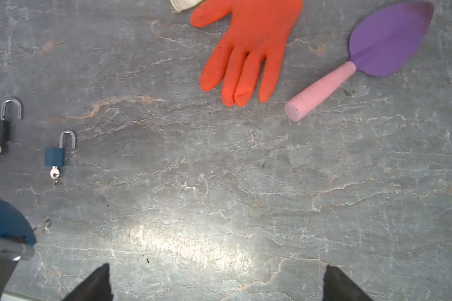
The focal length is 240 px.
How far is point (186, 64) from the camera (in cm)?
33.3
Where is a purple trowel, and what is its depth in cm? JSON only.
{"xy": [387, 37], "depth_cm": 30.2}
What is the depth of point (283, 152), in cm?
32.2
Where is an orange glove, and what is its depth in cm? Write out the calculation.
Pixel: (263, 0)
Edge pixels: (207, 0), (292, 28)
Apparent size = √((292 − 207)² + (28 − 0)²) = 89 px
Physical size ≈ 11.6 cm
Depth = focal length × physical size / apparent size = 240 × 11.6 / 89 = 31.3 cm
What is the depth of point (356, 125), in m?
0.315
